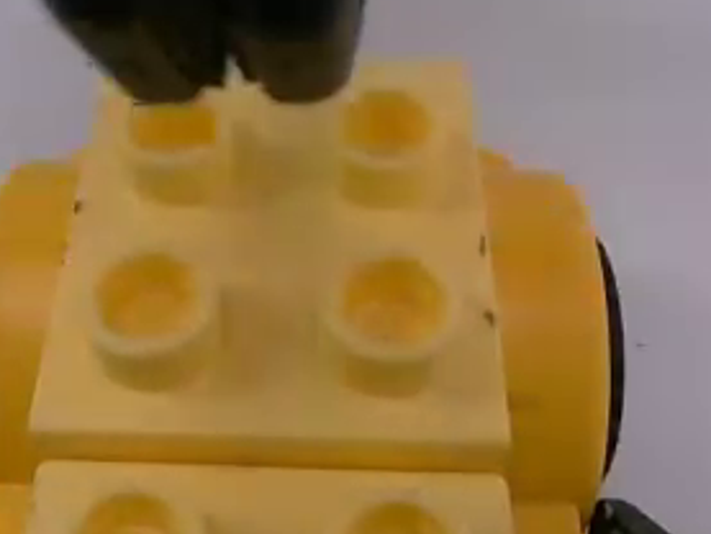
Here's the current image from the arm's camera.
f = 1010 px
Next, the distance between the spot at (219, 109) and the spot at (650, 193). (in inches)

2.9in

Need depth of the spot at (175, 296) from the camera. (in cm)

7.0cm

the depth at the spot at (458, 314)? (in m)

0.068m

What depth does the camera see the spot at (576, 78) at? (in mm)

145mm

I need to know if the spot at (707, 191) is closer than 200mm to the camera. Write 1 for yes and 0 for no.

1

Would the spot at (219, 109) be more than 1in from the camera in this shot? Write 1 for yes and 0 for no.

1

